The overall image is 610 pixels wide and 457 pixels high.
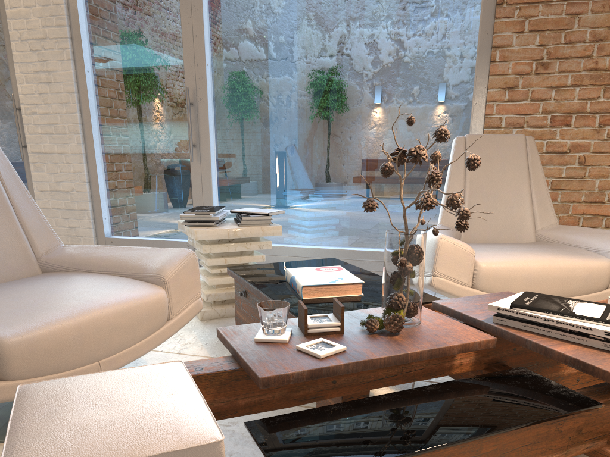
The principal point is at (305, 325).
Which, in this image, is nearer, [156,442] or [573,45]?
[156,442]

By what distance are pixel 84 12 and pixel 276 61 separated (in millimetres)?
1554

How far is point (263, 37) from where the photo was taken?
3.55m

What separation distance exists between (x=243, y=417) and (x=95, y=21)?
3551mm

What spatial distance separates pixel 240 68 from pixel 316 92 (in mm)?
585

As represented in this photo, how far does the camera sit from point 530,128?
317cm

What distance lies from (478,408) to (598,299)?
153 centimetres

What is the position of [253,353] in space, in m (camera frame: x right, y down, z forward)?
(-0.13, 0.07, 1.34)

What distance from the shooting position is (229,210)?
3.14 meters

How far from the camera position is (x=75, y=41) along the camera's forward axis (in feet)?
12.7

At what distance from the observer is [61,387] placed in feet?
3.49

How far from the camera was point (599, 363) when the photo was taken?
1.27 meters

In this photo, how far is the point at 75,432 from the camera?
0.89 metres

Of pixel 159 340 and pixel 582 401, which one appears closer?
pixel 582 401

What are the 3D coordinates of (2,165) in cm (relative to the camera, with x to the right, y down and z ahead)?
(-120, -63, 205)

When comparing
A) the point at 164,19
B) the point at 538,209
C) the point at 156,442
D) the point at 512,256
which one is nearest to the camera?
the point at 156,442

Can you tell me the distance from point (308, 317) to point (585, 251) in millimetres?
1687

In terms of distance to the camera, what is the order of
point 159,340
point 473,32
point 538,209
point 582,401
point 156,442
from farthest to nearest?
1. point 473,32
2. point 538,209
3. point 159,340
4. point 582,401
5. point 156,442

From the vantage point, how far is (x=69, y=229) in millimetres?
4355

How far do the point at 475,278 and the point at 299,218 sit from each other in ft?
5.91

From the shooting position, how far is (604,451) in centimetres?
129

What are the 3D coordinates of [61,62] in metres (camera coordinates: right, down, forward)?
(-1.84, -1.99, 3.92)

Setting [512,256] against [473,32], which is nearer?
[512,256]
